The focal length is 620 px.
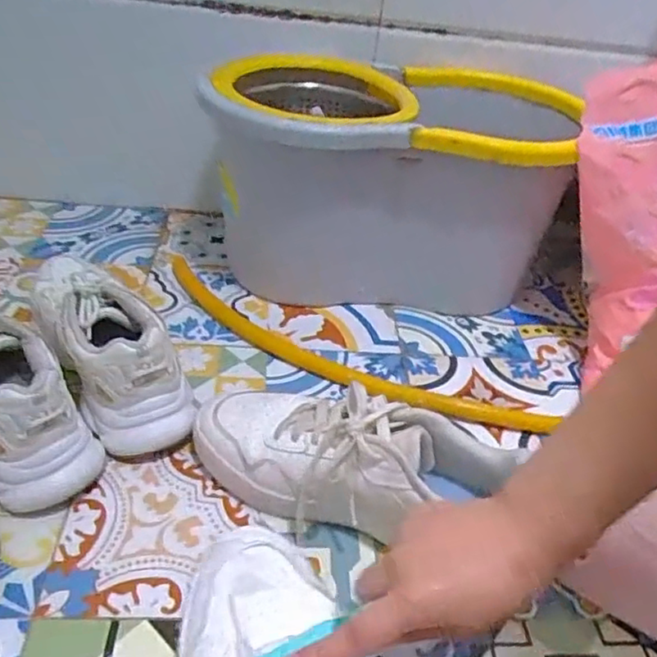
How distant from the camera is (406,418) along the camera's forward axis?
46.7 cm

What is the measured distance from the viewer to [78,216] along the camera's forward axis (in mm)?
829

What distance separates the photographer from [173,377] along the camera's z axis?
52.9 cm

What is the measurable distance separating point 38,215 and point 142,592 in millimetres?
572

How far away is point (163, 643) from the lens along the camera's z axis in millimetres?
416

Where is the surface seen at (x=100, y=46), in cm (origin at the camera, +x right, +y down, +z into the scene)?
(-29.1, -36.0, 78.6)

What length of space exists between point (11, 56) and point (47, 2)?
0.117m

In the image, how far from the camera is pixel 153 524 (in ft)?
1.595

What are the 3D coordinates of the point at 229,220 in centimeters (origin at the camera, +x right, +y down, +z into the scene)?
(-10.9, -11.9, 68.1)

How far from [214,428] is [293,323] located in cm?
22.0

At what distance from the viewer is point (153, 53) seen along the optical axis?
803mm

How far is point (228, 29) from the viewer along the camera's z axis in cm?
74.6

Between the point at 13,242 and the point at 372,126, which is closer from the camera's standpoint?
the point at 372,126

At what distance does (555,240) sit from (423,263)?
23.1 centimetres

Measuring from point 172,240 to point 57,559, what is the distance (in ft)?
1.499

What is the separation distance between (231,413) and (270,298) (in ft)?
0.766

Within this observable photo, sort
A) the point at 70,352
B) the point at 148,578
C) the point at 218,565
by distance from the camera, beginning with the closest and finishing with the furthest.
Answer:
the point at 218,565
the point at 148,578
the point at 70,352

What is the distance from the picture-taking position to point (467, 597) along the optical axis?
1.115ft

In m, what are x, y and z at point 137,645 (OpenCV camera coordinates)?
(-0.128, 0.212, 0.414)

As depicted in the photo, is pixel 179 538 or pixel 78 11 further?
pixel 78 11

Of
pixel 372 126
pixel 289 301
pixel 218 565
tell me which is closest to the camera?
pixel 218 565

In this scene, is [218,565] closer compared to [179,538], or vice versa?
[218,565]

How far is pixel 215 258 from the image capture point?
0.795 metres
